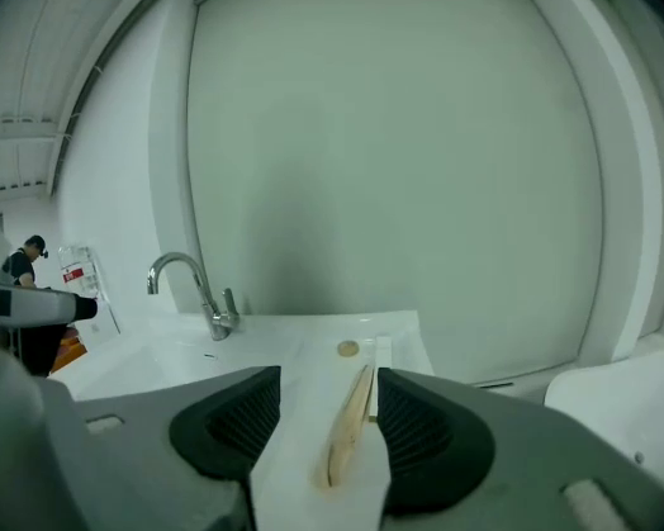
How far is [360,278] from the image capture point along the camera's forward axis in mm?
553

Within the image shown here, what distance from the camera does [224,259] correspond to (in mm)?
653

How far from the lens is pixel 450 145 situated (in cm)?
41.6

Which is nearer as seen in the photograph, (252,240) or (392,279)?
(392,279)

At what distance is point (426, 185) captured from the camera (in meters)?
0.456

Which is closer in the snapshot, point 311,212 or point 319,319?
point 319,319

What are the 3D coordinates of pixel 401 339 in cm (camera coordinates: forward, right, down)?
(37.6, 14.6, 15.4)

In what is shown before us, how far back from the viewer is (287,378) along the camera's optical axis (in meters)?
0.344

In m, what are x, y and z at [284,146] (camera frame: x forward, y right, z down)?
(0.513, -0.138, -0.356)

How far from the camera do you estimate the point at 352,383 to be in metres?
0.297

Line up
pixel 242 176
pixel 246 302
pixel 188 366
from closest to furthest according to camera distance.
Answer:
pixel 188 366, pixel 242 176, pixel 246 302

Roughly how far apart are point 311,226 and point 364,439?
0.504 metres

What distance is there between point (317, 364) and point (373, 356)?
11.5cm

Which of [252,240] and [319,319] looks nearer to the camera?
[319,319]

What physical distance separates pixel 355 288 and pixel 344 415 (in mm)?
365

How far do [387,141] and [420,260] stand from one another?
331 mm

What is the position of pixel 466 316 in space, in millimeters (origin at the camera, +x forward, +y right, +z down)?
(504, 409, 149)

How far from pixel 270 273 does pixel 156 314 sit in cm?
55.9

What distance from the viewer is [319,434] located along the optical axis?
215 mm

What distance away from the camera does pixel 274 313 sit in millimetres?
648

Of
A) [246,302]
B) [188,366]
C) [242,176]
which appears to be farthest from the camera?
[246,302]

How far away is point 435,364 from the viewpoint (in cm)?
55.8

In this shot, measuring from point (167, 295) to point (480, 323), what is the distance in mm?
1071
